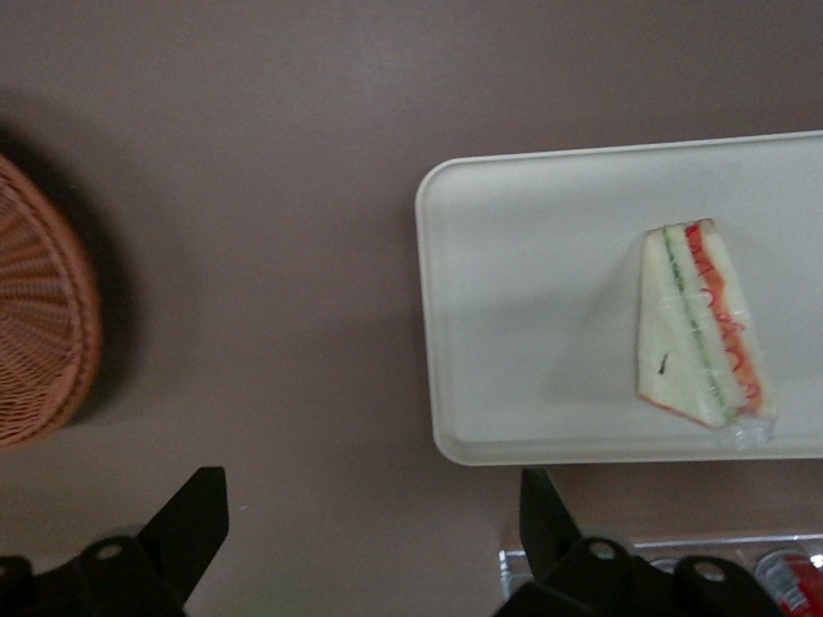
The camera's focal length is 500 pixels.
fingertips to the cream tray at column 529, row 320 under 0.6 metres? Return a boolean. True
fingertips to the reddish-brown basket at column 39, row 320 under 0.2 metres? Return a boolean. False
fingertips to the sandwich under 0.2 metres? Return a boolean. False
